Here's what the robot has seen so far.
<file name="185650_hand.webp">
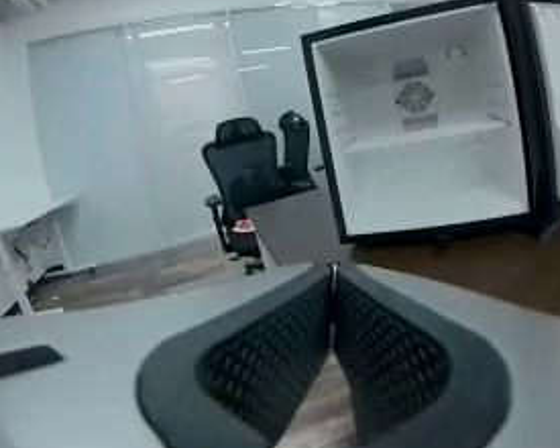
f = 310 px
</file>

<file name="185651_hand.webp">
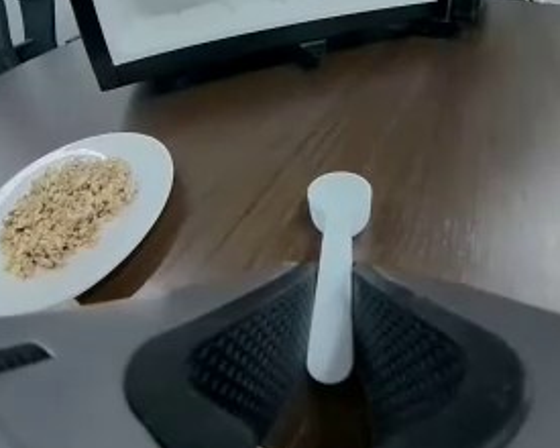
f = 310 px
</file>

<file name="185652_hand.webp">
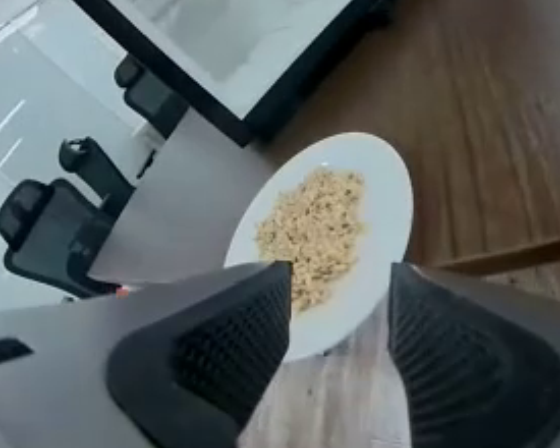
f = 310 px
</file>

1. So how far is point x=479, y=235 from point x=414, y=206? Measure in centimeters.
4 cm.
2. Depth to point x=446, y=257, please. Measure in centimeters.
14 cm.
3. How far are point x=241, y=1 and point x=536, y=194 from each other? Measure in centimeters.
49 cm.
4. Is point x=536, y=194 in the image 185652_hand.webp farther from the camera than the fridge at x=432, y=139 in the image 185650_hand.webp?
No.
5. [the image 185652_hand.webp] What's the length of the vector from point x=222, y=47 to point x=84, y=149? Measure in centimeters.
182 cm.
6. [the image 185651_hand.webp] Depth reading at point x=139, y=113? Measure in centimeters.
29 cm.
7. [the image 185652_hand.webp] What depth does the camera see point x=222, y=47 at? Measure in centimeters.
43 cm.
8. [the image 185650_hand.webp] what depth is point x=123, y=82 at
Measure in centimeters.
290 cm.
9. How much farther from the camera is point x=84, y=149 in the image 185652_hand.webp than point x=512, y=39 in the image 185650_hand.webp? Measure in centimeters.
145 cm.
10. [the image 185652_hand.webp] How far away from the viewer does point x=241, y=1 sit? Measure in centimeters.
41 cm.
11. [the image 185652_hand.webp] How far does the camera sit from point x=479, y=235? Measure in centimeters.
13 cm.
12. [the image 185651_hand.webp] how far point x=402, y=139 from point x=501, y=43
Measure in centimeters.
27 cm.
